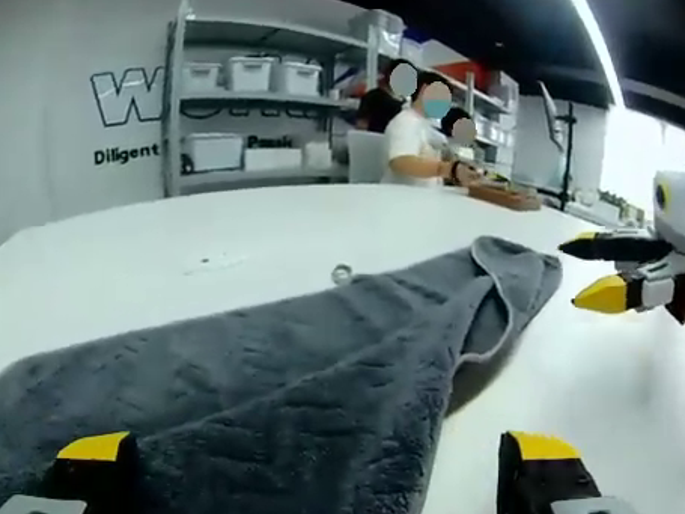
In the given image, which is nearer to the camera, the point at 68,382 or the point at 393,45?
the point at 68,382

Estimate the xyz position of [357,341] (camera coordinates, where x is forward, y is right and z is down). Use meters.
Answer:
(0.236, 0.012, 0.064)

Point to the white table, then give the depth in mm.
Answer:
[581,374], 212 mm

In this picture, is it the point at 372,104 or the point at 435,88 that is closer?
the point at 435,88

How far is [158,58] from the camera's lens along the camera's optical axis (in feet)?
6.092

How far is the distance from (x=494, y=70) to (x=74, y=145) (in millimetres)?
5578

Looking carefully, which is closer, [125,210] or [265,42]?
[125,210]

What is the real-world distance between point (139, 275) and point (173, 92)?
5.775 feet

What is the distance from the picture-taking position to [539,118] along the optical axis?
4.365 metres

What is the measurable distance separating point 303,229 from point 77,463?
0.495m

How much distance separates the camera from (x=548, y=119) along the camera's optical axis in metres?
1.519

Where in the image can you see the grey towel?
[280,389]

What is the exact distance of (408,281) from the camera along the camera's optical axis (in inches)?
13.71

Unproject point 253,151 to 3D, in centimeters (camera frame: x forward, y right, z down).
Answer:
(224.8, -64.7, -80.6)

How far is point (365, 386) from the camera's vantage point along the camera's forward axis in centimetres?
15.6

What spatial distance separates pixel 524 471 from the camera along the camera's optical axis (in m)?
0.063

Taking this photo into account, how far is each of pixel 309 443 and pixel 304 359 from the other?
0.087m

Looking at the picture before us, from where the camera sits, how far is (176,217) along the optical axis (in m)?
0.600

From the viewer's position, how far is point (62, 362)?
6.42 inches
